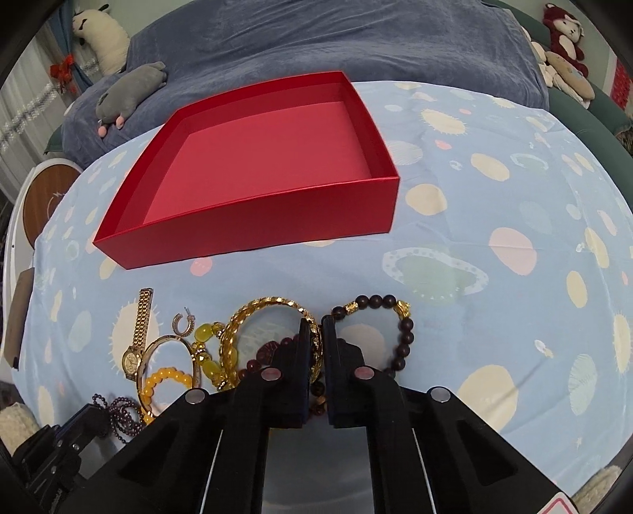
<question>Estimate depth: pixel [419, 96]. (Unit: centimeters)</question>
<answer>Approximately 28.4 centimeters.</answer>
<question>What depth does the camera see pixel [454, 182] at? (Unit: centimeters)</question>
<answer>Approximately 18.5 centimeters.</answer>
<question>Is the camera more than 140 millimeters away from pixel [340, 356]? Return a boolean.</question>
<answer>False</answer>
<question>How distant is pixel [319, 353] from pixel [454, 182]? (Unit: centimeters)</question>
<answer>Approximately 18.1 centimeters.</answer>
